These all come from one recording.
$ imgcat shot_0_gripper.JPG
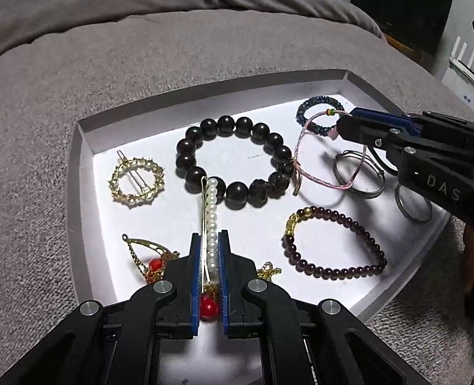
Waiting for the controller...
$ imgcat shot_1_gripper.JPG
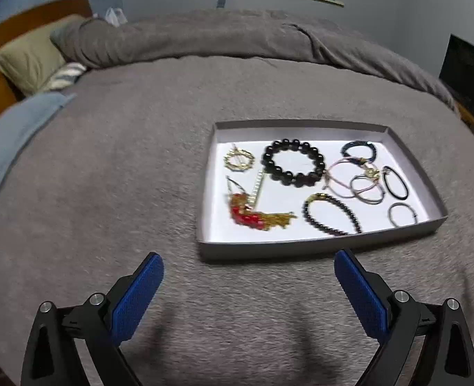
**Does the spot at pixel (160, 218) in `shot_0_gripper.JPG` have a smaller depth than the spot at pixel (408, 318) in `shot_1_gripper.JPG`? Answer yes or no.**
no

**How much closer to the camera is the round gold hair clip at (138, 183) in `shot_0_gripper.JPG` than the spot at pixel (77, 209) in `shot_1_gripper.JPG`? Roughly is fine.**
3 inches

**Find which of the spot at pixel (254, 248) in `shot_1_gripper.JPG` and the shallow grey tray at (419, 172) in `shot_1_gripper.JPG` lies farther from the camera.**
the shallow grey tray at (419, 172) in `shot_1_gripper.JPG`

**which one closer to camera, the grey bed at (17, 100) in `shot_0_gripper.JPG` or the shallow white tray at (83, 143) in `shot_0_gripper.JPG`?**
the shallow white tray

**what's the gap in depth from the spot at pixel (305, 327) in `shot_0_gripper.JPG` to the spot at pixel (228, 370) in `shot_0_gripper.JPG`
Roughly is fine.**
1 inch

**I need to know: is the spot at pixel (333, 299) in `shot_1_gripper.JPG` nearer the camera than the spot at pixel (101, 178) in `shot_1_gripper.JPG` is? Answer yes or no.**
yes

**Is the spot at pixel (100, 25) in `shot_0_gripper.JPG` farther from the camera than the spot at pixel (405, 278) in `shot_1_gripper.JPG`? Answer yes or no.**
yes

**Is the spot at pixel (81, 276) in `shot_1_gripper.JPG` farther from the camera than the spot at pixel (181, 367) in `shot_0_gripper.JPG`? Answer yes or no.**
yes

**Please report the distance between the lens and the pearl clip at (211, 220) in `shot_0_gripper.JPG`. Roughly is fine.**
5 inches

